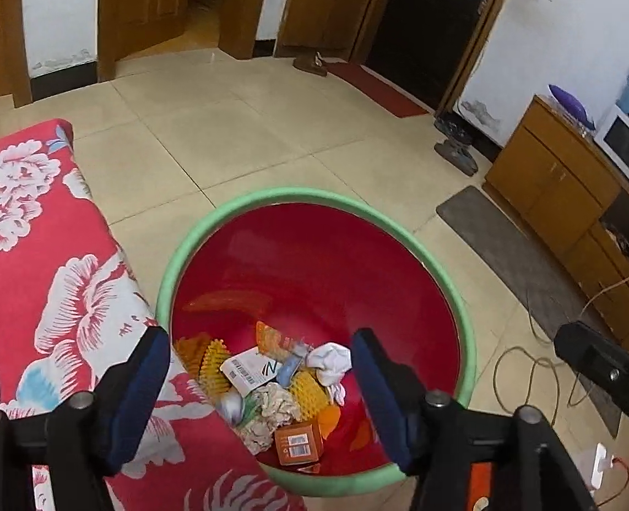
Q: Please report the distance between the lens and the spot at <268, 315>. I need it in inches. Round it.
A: 17
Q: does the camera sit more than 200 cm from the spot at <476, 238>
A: Nope.
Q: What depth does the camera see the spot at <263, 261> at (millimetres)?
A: 334
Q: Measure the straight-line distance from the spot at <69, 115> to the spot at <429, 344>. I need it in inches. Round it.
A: 60
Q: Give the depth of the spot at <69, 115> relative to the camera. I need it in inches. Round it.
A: 42
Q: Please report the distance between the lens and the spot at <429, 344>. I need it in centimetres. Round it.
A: 29
